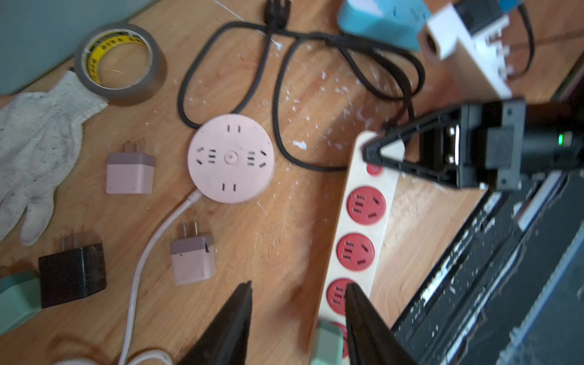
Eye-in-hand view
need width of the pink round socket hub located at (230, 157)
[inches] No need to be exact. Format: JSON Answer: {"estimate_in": 4}
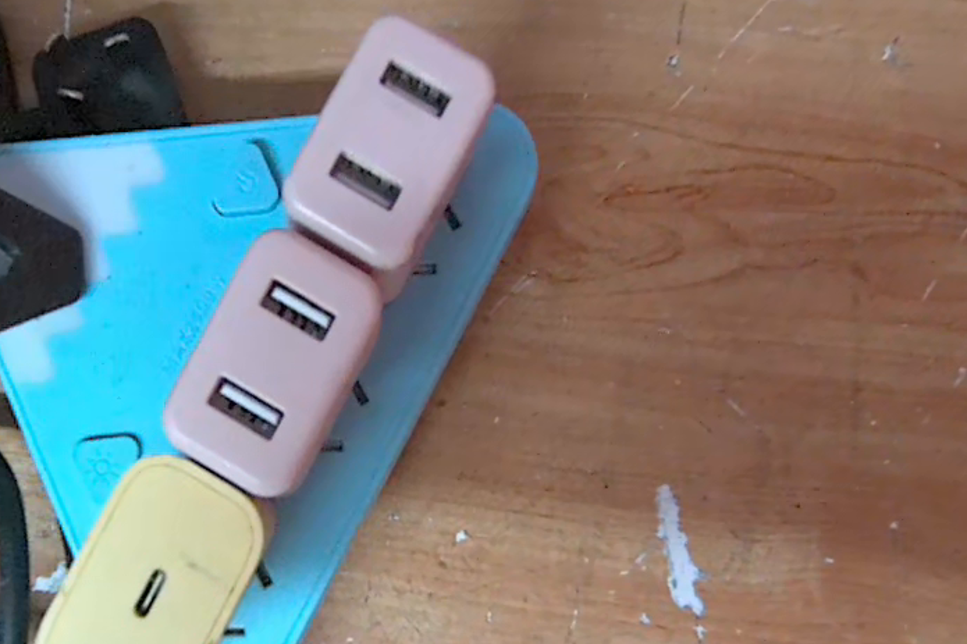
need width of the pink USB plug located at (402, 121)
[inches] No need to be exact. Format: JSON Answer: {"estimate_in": 1}
